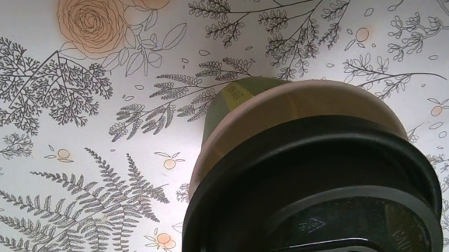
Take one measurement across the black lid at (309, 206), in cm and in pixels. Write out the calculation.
Actual span ≈ 7.5 cm
Opposite edges: (206, 176), (441, 246)
Apparent span = sqrt((441 - 206)^2 + (246 - 176)^2) = 245 px
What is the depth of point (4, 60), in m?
0.18
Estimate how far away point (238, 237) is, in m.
0.08
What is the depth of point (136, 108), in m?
0.20
